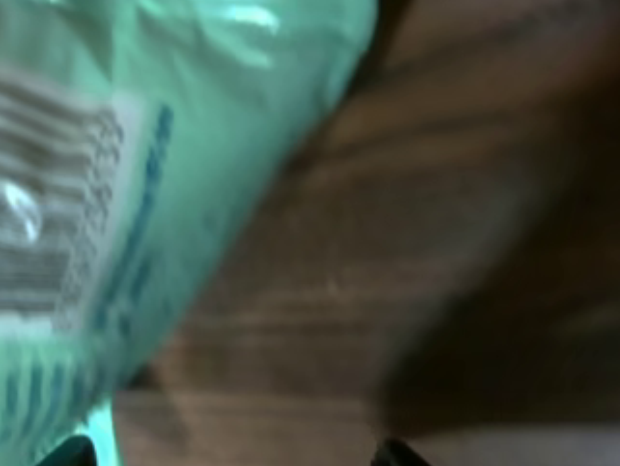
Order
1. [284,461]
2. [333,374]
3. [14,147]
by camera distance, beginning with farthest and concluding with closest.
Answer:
[284,461]
[333,374]
[14,147]

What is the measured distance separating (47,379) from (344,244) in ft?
0.14

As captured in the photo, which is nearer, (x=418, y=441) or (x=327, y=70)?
(x=327, y=70)

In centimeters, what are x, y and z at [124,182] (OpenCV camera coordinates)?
(-2.1, -0.6, 6.7)

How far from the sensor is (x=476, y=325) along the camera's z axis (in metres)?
0.08

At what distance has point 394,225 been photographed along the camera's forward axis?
7.9 centimetres

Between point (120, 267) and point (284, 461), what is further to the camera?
point (284, 461)

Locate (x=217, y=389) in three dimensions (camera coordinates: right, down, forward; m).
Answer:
(-0.017, 0.029, 0.115)

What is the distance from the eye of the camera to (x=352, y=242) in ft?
0.27

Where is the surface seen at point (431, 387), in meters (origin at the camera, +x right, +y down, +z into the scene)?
(0.017, 0.022, 0.092)

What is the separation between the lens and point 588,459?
0.09m

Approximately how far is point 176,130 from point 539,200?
0.04 meters

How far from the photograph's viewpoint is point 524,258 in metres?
0.07

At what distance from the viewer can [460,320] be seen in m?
0.08

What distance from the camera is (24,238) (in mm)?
65

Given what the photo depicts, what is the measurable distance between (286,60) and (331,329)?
4.3 cm

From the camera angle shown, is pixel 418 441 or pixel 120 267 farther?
pixel 418 441

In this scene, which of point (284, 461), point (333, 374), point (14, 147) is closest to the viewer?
point (14, 147)

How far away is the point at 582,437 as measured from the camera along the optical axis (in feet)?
0.28

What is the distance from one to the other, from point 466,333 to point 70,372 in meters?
0.05

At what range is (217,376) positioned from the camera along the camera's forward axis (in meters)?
0.11

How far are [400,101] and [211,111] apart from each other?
2.0cm
